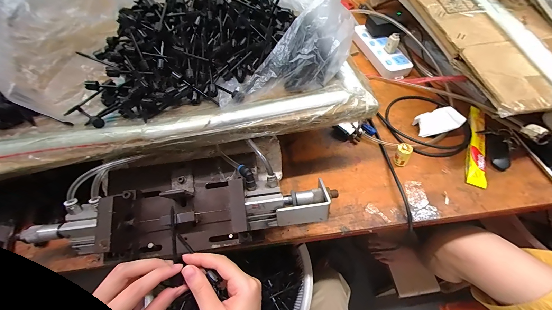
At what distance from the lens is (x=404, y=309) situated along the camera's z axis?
0.923m

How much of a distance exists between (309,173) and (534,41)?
0.473m

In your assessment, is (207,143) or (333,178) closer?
(207,143)

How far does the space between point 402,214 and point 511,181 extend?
0.226m

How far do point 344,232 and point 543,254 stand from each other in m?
0.482

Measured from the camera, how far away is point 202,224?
0.377 metres

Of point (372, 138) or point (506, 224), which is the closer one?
point (372, 138)

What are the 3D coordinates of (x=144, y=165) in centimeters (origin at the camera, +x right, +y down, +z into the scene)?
(-22.9, 1.8, 41.0)

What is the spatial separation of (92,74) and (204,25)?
0.202 m

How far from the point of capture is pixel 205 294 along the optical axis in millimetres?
246

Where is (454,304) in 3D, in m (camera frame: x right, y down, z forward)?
(0.668, 0.559, 0.879)

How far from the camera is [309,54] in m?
0.322

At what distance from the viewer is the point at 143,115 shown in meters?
0.354

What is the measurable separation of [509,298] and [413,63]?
0.519 m

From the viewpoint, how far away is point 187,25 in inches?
15.17

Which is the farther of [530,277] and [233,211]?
[530,277]

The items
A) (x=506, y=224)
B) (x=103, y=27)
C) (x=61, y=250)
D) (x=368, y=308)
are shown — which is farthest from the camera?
(x=368, y=308)

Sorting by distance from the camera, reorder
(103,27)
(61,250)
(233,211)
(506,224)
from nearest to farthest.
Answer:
(233,211)
(61,250)
(103,27)
(506,224)

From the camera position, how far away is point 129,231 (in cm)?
34.8

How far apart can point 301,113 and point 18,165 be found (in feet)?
1.291

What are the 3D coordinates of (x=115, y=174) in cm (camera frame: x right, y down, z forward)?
(-27.6, 3.4, 40.4)

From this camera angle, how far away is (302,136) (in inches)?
19.50

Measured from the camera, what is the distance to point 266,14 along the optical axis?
1.293 ft
